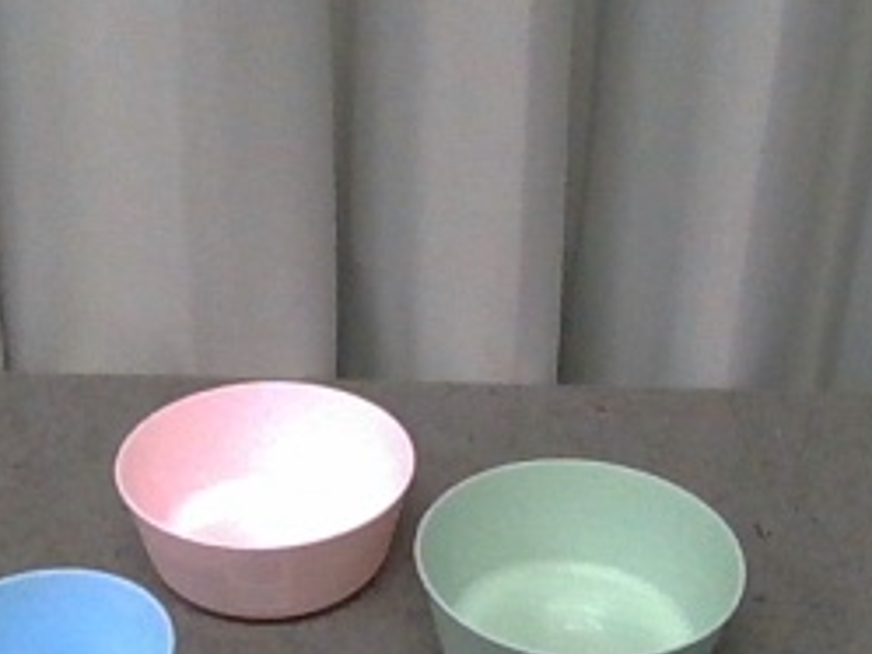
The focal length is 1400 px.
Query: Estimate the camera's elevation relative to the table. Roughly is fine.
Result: About 35 centimetres
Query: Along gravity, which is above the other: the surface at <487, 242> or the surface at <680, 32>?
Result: The surface at <680, 32>
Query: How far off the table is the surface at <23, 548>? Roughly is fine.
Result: About 0 centimetres
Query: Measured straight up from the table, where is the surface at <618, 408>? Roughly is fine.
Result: About 0 centimetres
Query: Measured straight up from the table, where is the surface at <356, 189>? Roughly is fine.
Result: About 9 centimetres
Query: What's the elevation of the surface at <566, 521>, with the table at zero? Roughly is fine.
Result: About 3 centimetres
